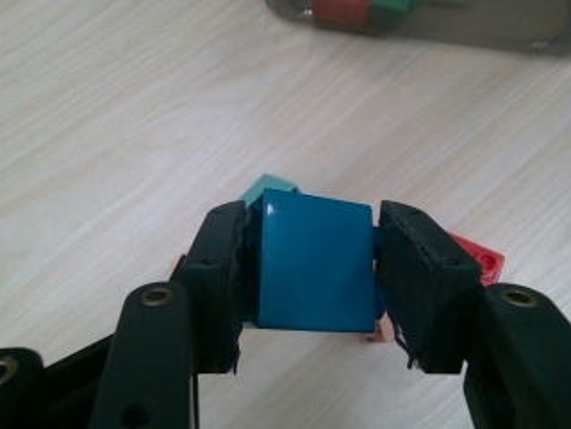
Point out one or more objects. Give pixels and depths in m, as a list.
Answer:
- glossy dark blue plastic block (313, 261): 0.095 m

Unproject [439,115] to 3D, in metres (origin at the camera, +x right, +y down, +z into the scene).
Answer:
(0.084, -0.054, 0.213)

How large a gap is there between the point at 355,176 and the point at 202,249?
0.452ft

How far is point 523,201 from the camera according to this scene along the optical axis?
0.20 metres

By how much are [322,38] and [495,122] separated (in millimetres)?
110

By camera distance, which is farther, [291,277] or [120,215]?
[120,215]

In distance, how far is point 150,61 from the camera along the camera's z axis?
23.7 centimetres

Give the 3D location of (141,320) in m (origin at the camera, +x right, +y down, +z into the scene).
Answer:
(-0.024, 0.018, 0.064)

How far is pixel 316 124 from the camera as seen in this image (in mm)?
216

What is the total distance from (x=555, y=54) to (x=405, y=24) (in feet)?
0.28

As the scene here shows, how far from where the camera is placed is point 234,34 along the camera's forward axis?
239 mm

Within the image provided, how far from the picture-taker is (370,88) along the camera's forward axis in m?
0.22

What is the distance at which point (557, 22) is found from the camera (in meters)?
0.22

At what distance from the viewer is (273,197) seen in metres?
0.10

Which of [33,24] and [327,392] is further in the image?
[33,24]

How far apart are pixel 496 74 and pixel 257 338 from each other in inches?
7.65

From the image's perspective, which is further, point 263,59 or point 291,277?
point 263,59

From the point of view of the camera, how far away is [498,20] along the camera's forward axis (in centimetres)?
22.0
